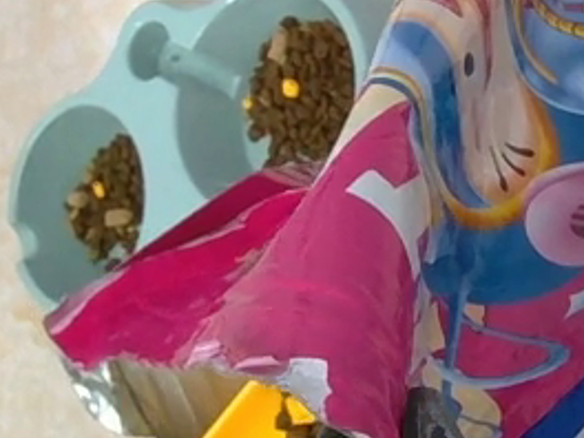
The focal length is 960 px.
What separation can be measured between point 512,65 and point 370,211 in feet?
0.21

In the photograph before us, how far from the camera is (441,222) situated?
16.2cm

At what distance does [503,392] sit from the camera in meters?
0.16

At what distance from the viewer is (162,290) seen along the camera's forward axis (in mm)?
222

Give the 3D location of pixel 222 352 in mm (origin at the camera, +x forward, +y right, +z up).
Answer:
(134, -9, -19)

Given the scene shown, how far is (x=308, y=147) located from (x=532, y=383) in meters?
0.38

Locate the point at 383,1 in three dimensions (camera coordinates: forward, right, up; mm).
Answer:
(508, 50, 114)

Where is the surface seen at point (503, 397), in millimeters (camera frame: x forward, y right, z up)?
(160, 36, -31)

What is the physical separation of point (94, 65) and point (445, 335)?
1.839ft

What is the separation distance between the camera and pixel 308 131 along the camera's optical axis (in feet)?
1.73

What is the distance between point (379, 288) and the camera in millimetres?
133

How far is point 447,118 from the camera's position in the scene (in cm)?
17.3

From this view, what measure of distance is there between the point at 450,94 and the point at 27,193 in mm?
506

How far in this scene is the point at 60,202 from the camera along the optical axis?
0.65 metres

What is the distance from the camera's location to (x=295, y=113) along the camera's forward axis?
1.730 feet

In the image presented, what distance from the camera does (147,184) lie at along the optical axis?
0.56 meters
